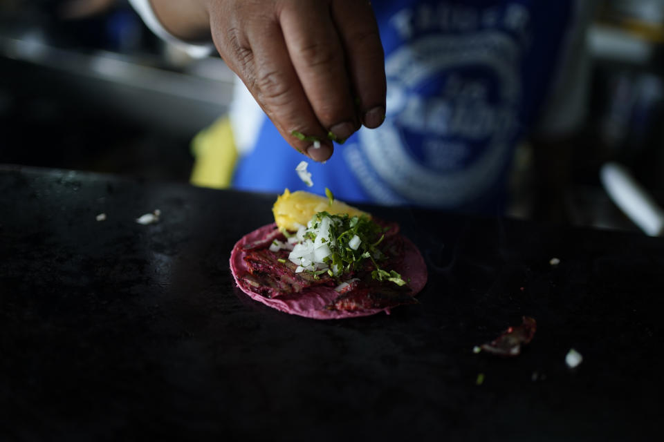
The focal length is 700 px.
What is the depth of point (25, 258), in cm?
43.9
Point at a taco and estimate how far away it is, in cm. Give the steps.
Location: (327, 261)
Endpoints: (232, 251), (425, 271)
Span in the image = √((425 - 232)² + (271 - 251)²) = 194 px
Real span ≈ 12.3 cm
Distance from the camera = focal length × real span / span in the image = 700 × 12.3 / 194 = 44.4 cm
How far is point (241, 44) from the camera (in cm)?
37.9
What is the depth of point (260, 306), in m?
0.42
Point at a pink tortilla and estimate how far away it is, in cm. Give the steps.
Location: (320, 294)
Endpoints: (236, 280), (425, 283)
Span in the image = √((425 - 236)² + (283 - 280)²) = 189 px
Real span ≈ 11.7 cm
Distance from the camera = focal length × real span / span in the image = 700 × 11.7 / 189 = 43.3 cm
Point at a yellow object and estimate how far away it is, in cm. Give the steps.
Location: (306, 208)
Endpoints: (272, 210), (370, 215)
Span in the image = √((370 - 272)² + (215 - 210)²) = 98 px
Real span ≈ 6.6 cm
Distance from the camera = focal length × real span / span in the image = 700 × 6.6 / 98 = 47.1 cm
